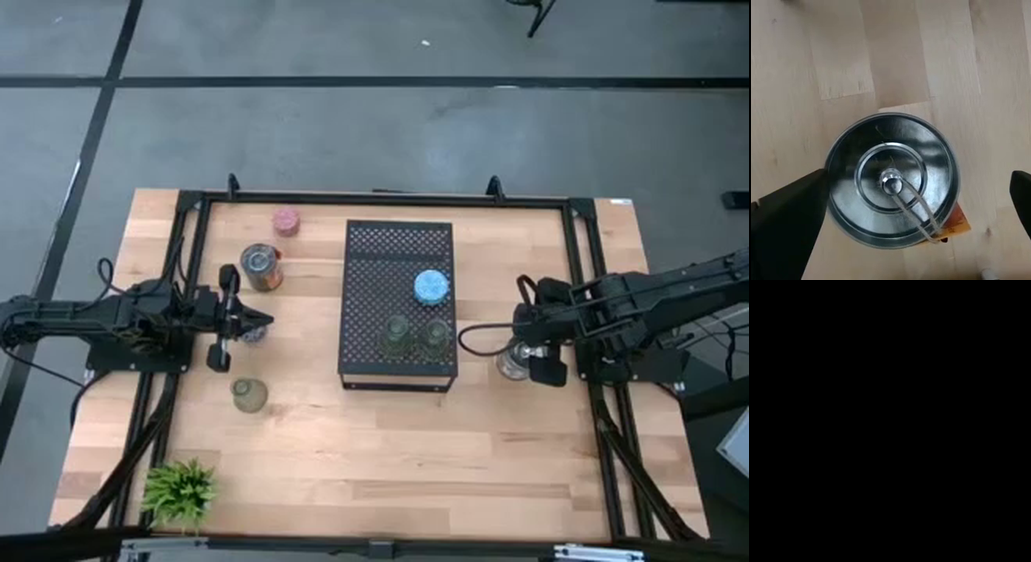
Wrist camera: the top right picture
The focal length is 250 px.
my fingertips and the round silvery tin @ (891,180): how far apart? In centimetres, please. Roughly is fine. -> Around 3 cm.
